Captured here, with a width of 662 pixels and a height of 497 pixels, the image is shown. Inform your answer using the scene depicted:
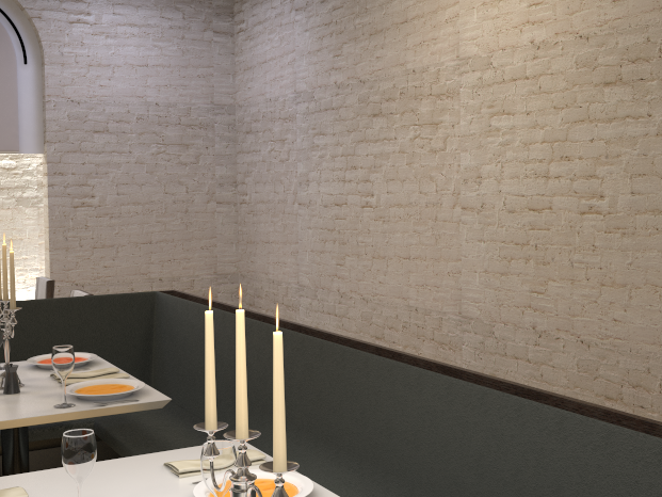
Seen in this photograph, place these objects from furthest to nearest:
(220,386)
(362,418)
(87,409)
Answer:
(220,386) > (87,409) > (362,418)

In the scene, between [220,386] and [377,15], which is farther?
[377,15]

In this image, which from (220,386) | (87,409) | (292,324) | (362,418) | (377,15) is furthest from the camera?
(377,15)

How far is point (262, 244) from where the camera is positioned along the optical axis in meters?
9.49

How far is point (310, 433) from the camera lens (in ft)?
12.1

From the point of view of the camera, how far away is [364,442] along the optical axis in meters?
3.34

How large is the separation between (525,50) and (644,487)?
4086 mm

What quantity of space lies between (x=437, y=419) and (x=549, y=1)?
3.49 metres

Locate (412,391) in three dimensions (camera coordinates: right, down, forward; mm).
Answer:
(264, 466, 3087)

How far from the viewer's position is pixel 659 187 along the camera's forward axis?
4956 mm

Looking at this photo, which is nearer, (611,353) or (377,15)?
(611,353)

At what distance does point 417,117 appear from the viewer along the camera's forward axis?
6947 mm

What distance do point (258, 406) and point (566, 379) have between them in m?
2.31

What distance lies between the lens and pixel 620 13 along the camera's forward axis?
5130 mm

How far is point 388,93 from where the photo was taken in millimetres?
7283

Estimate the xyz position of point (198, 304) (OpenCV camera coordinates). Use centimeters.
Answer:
(-67, 28, 482)

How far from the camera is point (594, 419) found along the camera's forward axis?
2363 millimetres

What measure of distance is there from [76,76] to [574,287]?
5.64 meters

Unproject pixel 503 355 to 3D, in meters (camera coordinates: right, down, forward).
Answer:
(1.13, 0.70, 6.19)

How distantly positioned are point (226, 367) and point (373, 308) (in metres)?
3.27

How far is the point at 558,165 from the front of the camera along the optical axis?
5.64m

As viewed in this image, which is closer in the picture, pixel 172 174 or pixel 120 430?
pixel 120 430

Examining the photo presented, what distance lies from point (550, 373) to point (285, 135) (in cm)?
405
